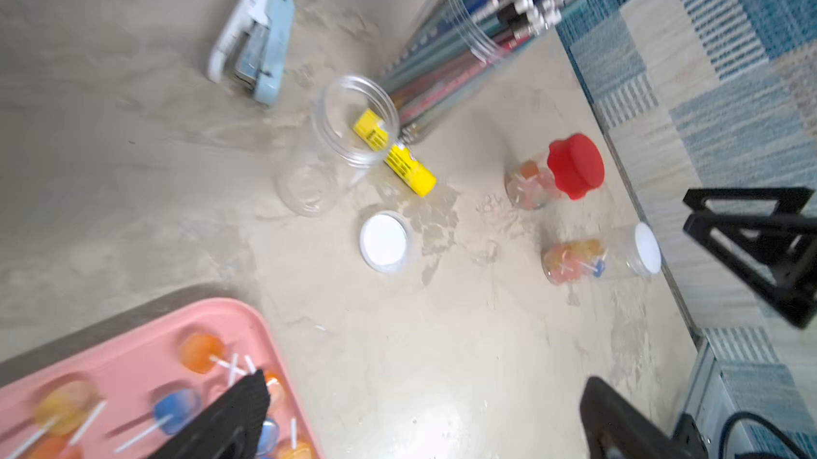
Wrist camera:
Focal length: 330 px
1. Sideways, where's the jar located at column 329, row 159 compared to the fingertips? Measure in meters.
left by 0.058 m
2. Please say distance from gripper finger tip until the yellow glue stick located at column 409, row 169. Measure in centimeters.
roughly 24.7 cm
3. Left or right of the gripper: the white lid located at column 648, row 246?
right
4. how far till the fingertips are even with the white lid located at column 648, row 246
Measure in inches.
roughly 9.4 in
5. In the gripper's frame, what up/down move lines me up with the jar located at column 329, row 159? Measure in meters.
up by 0.025 m
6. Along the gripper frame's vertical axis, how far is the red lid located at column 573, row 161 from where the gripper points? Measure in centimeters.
down by 2.9 cm
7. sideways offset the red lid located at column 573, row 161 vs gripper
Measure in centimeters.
right by 16.4 cm
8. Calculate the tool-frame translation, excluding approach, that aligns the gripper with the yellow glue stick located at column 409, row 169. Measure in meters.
left by 0.016 m, then down by 0.025 m
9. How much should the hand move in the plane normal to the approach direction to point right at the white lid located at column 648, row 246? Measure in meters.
right by 0.245 m, then down by 0.106 m
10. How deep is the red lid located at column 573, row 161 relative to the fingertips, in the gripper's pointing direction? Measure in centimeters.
roughly 28.0 cm
